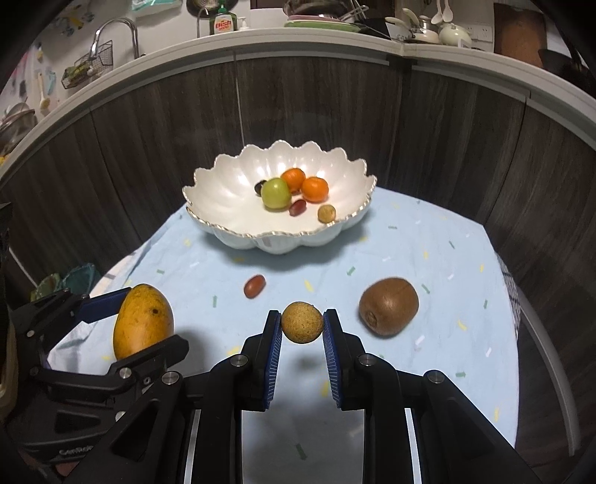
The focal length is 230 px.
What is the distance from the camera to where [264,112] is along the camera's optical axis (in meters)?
0.469

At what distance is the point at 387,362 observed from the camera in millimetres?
76

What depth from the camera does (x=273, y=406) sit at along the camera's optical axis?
0.554 ft

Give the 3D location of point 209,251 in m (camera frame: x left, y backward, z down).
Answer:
(0.126, -0.300, -0.007)

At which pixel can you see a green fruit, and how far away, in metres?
(275, 194), 0.326 metres

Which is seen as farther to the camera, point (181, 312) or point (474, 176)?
point (474, 176)

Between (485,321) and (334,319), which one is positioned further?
(485,321)

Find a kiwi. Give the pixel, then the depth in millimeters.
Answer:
(389, 305), 192 millimeters

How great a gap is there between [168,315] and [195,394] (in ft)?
0.273

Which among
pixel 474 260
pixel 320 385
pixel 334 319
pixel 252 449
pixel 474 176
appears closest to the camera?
pixel 334 319

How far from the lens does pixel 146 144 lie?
1.409 ft

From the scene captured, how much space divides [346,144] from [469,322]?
546 mm

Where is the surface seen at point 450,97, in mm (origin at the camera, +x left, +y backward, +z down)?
(-328, -331, -351)

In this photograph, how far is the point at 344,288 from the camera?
260 mm

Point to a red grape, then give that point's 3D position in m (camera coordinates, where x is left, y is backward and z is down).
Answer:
[254,286], at (0.051, -0.250, 0.032)

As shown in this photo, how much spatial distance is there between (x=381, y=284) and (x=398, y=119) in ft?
1.905

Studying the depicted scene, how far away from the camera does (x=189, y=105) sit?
403 mm

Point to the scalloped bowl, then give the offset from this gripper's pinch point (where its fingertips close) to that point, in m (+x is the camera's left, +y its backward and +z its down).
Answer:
(208,207), offset (0.143, -0.196, -0.111)

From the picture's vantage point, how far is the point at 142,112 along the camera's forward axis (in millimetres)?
368

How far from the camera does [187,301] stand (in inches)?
9.64

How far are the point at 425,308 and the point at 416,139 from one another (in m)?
0.487

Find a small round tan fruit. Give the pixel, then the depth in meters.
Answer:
(301,322), 0.108 meters
